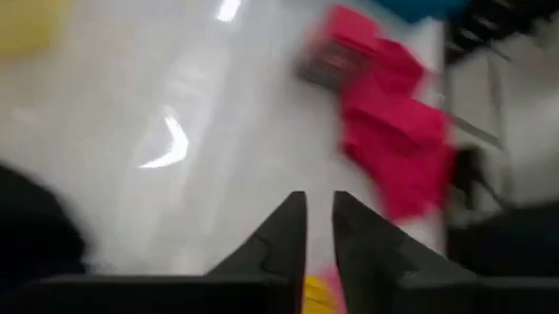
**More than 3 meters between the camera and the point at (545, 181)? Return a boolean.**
False

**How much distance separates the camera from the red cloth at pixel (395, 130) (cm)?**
40.1 centimeters

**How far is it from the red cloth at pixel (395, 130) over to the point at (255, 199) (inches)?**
7.3 inches

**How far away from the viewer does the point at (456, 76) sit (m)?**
2.323 meters

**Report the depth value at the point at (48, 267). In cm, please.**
22.3 centimeters

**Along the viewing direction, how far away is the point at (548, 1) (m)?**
0.676 meters

